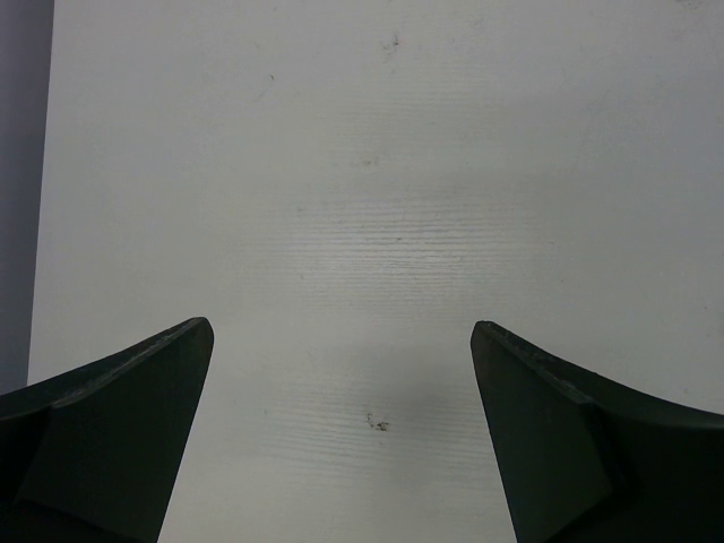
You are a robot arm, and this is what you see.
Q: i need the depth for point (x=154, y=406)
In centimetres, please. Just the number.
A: 11.0
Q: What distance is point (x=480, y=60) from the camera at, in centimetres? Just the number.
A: 31.0
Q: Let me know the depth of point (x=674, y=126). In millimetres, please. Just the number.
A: 288
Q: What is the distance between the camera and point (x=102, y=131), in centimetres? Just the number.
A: 35.3
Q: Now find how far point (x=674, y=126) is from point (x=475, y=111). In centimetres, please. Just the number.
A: 12.9
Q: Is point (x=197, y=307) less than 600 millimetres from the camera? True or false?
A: true
